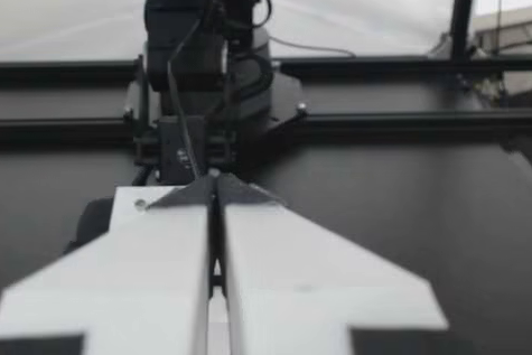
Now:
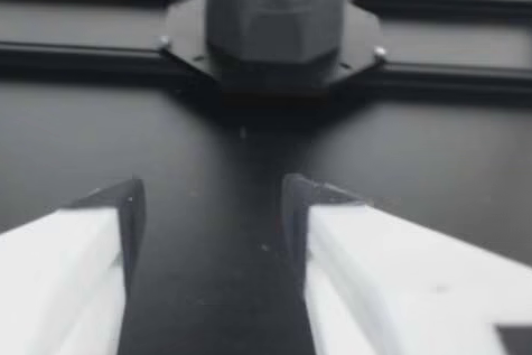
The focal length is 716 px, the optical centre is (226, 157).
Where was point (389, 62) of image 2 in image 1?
[310, 114]
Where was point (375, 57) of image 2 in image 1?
[298, 111]
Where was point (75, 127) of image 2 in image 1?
[59, 181]
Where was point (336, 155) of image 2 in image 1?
[270, 187]
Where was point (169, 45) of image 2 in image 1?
[131, 112]
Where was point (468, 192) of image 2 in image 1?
[374, 206]
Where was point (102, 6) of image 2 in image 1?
[72, 87]
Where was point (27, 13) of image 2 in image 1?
[9, 98]
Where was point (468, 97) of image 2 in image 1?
[375, 138]
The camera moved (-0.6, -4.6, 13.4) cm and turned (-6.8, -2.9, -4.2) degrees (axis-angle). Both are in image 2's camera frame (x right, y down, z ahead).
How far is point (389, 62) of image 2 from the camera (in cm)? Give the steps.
Same point in image 1: (310, 114)
Lens distortion: small
With the camera's turn undone = (310, 114) rotated by (6.8, 2.9, 4.2) degrees = (355, 35)
Shift in x = 355 − 389 = -34 px
Pixels from centre = 355 − 226 = 129 px
Depth = (focal length × move right − pixels from centre × move ahead) / shift = (716 × (-0.6) − 129 × 13.4) / (-34) = (-429.6 − 1728.6) / (-34) = -2158.2 / (-34) = 63.5 cm
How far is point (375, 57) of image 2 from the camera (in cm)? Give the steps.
Same point in image 1: (298, 111)
Lens distortion: small
With the camera's turn undone = (298, 111) rotated by (6.8, 2.9, 4.2) degrees = (343, 31)
Shift in x = 343 − 375 = -32 px
Pixels from centre = 343 − 226 = 117 px
Depth = (focal length × move right − pixels from centre × move ahead) / shift = (716 × (-0.6) − 117 × 13.4) / (-32) = (-429.6 − 1567.8) / (-32) = -1997.4 / (-32) = 62.4 cm
